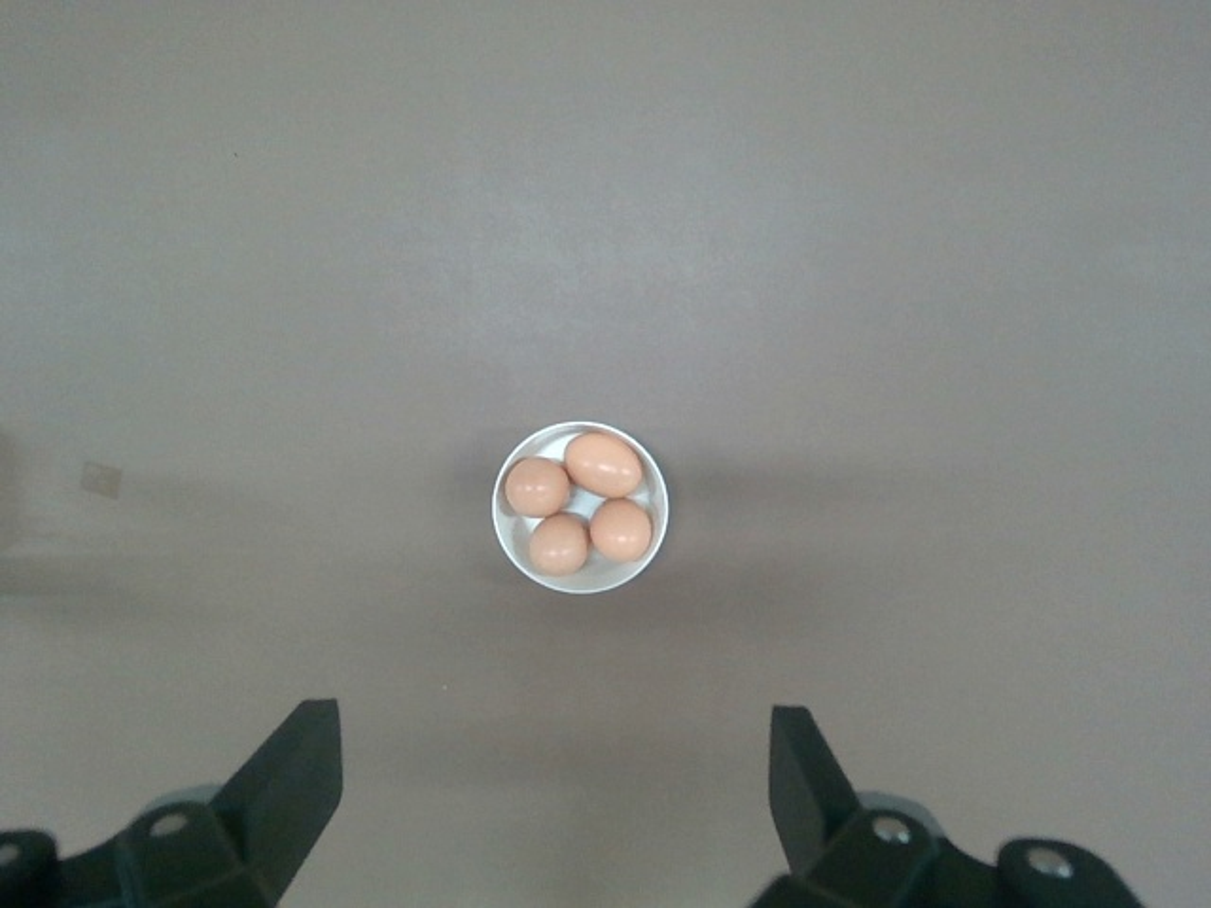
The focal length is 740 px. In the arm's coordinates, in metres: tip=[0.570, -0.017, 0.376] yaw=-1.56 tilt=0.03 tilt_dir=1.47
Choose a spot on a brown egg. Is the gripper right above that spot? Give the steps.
Brown egg: pixel (602, 464)
Spot straight below the gripper: (603, 488)
Offset right in the picture ~ -0.001 m
Offset up in the picture ~ 0.017 m
Picture right, in the arm's axes = (cos(yaw), sin(yaw)) = (cos(-1.56), sin(-1.56)) = (0.011, -1.000)
Picture up, in the arm's axes = (-sin(yaw), cos(yaw)) = (1.000, 0.011)
Move = offset right * picture right + offset up * picture up = -0.001 * (0.011, -1.000) + 0.017 * (1.000, 0.011) = (0.017, 0.001) m
Goal = tip + move = (0.570, -0.017) + (0.017, 0.001) = (0.587, -0.016) m
Distance to move = sqrt(0.017**2 + 0.001**2) = 0.017 m
Lined up (within 0.02 m)? 0.017 < 0.02, so yes
